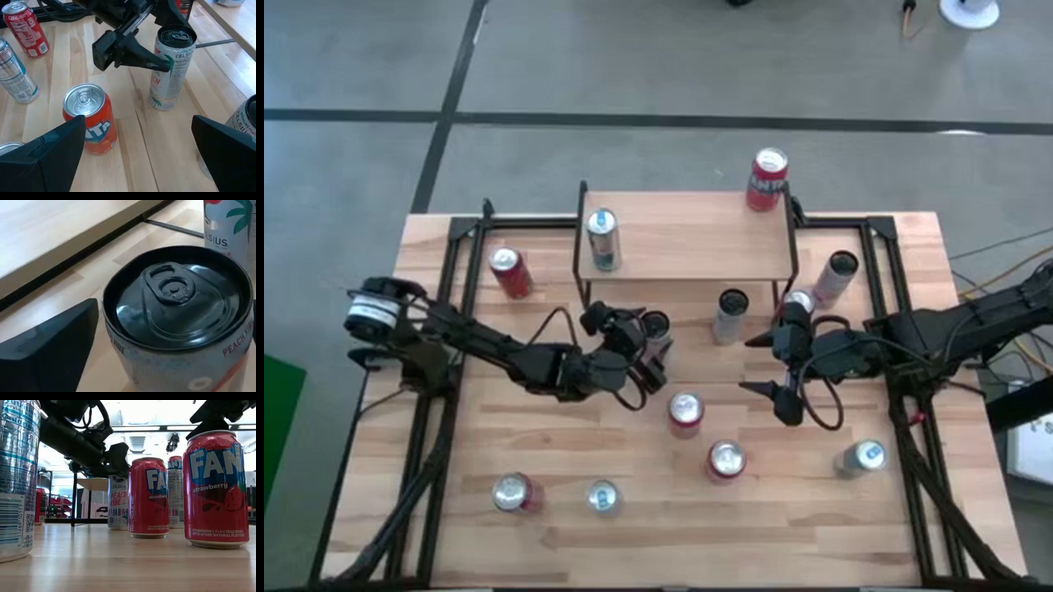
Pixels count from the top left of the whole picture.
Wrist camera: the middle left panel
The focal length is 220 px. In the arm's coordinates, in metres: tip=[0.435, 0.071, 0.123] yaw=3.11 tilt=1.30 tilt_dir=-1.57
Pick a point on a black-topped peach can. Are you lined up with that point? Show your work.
Black-topped peach can: pixel (179, 319)
Spot straight below the gripper: (173, 308)
Offset right in the image ≈ 0.002 m
Offset up in the image ≈ -0.028 m
Image right, in the arm's axes = (cos(yaw), sin(yaw)) = (cos(3.11), sin(3.11)) = (-1.000, 0.032)
Image up, in the arm's axes = (-sin(yaw), cos(yaw)) = (-0.032, -1.000)
Move = offset right × image right + offset up × image up = 0.002 × (-1.000, 0.032) + (-0.028) × (-0.032, -1.000) = (-0.001, 0.028) m
Target = tip + move = (0.435, 0.071) + (-0.001, 0.028) = (0.434, 0.099) m
Length of the move = √((-0.001)² + 0.028²) = 0.028 m
Lined up (within 0.02 m)? 0.028 ≥ 0.02, so no
